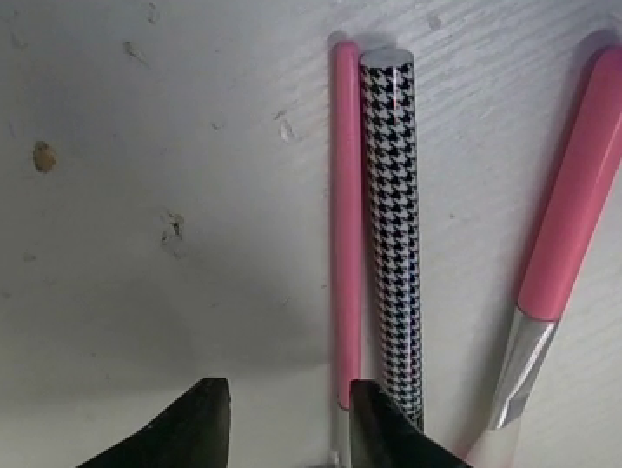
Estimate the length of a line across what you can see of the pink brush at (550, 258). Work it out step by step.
Physical size ~ 1.0 cm
Edges: (532, 252), (578, 269)
Size in the image = sqrt((578 - 532)**2 + (269 - 252)**2) = 49 px
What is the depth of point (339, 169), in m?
0.128
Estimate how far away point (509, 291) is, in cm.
15.7
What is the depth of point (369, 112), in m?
0.120
